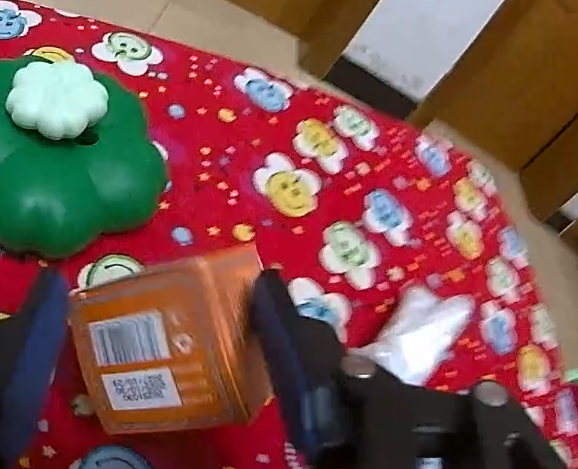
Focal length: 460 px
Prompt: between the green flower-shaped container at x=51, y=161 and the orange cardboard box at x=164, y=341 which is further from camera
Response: The green flower-shaped container

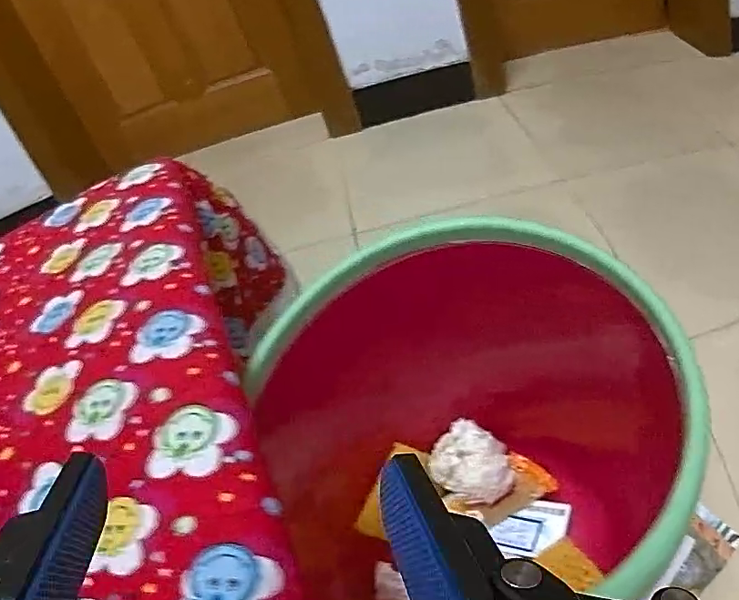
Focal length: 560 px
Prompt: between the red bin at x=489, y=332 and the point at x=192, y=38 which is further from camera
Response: The point at x=192, y=38

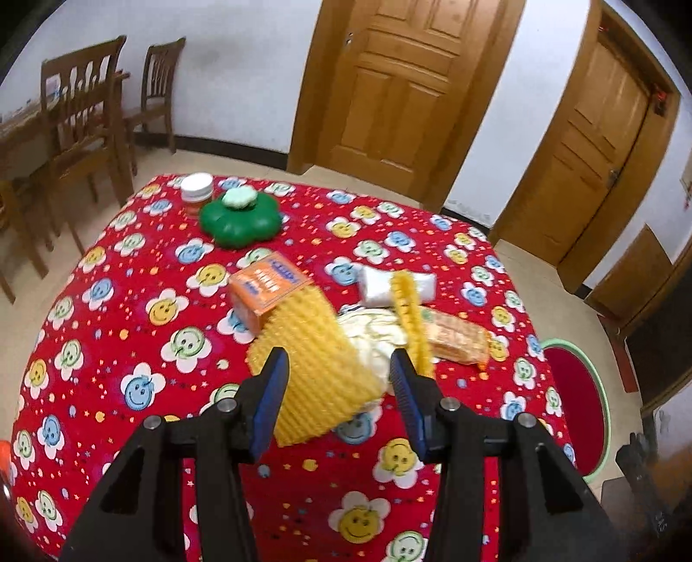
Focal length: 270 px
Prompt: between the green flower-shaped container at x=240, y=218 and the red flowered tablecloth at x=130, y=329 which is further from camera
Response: The green flower-shaped container

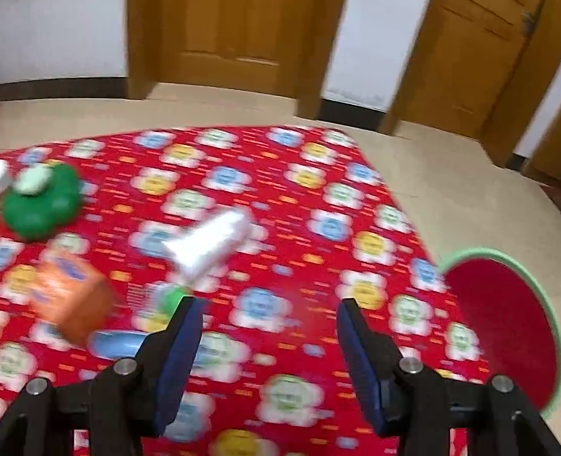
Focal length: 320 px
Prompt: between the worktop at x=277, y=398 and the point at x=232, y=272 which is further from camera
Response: The point at x=232, y=272

